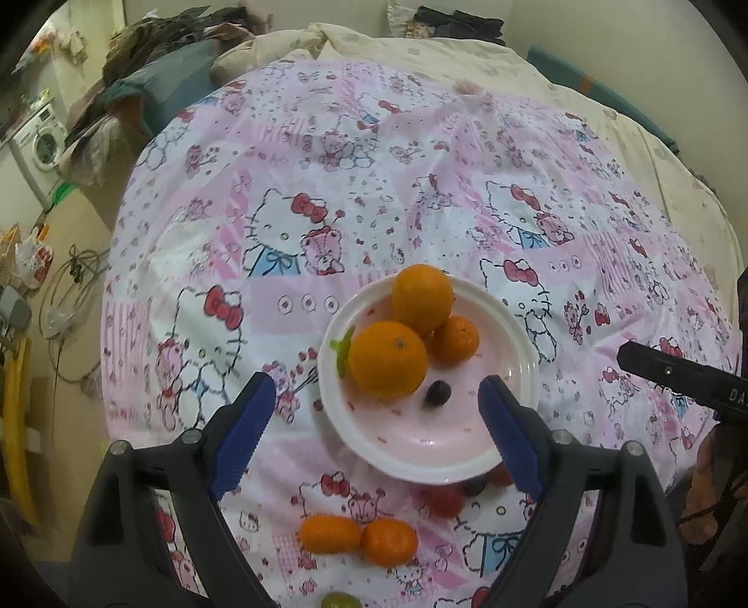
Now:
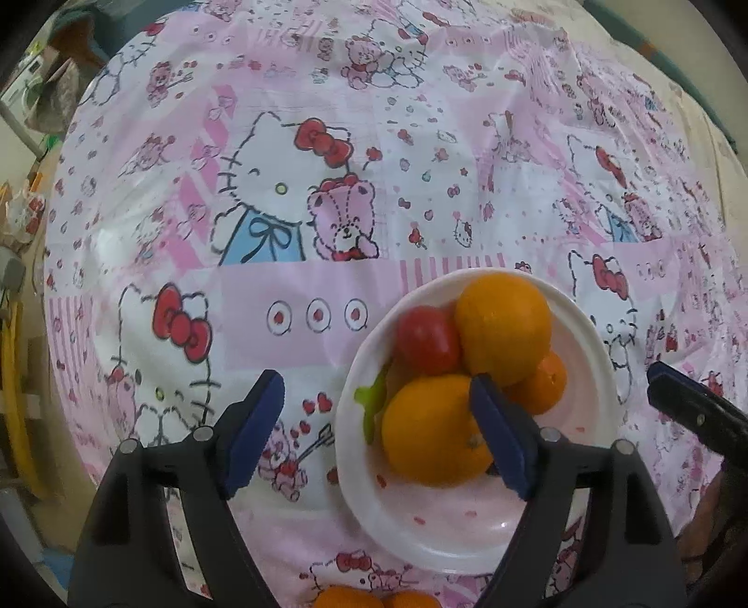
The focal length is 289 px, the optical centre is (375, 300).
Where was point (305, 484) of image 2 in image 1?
[298, 408]
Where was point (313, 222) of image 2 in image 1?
[305, 254]
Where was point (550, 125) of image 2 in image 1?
[472, 176]
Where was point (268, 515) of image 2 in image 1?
[270, 436]
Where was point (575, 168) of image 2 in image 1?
[492, 205]
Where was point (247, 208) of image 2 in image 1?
[264, 247]
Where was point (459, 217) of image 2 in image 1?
[394, 246]
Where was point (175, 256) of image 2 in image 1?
[219, 271]
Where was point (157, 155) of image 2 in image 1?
[201, 212]
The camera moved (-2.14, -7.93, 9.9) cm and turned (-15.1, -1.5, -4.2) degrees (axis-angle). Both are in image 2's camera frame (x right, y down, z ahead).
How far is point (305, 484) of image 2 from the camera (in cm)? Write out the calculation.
Match in image 1: (298, 408)
Lens distortion: too large to triangulate
Depth: about 13.4 cm
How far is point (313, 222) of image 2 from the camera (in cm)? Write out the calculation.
Match in image 1: (305, 254)
Lens distortion: small
Corrected for the turn = (305, 254) rotated by (15.1, 1.5, 4.2) degrees = (314, 166)
Parallax in y = 166 - 222 = -56 px
Pixels from centre = 166 - 300 = -134 px
Depth = (focal length * move down - pixels from centre * move ahead) / parallax = (289 * (-7.93) - (-134) * 9.9) / (-56) = (-2291.77 - (-1326.6)) / (-56) = -965.17 / (-56) = 17.2 cm
